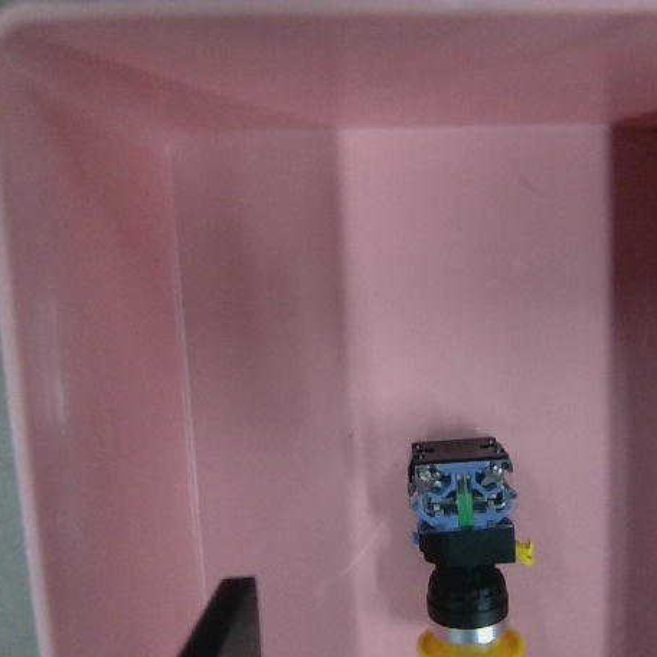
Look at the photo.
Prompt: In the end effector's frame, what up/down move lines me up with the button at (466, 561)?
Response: down 2.1 cm

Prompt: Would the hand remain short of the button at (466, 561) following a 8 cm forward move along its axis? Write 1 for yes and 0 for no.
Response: 0

